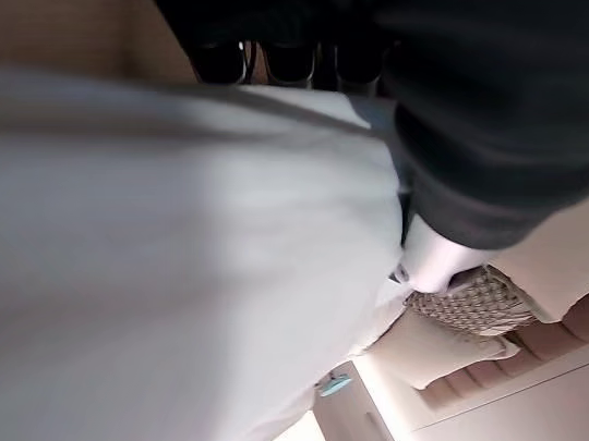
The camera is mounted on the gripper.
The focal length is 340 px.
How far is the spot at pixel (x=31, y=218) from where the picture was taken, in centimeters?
8.6
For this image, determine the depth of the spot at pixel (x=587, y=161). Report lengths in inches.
3.4
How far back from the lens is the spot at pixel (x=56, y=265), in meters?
0.087
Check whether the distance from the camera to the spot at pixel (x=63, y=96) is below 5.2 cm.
No.
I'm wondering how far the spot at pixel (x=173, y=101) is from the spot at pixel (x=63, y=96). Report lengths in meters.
0.028
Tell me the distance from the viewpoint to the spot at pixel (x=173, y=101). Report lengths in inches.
4.2
